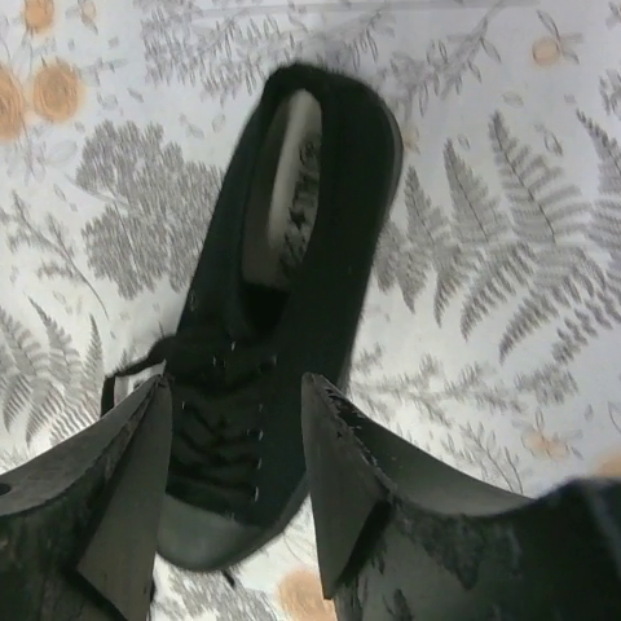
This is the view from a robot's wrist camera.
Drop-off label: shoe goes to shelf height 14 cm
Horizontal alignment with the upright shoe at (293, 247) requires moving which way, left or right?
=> Right
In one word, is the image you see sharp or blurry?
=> Blurry
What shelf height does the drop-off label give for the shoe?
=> The label gives a shelf height of 14 cm.
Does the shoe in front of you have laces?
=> Yes, it does.
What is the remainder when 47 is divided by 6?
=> It is 5.
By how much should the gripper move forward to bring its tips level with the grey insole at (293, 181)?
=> 4.9 in
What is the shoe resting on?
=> The shoe is resting on a light surface printed with plants and flowers.
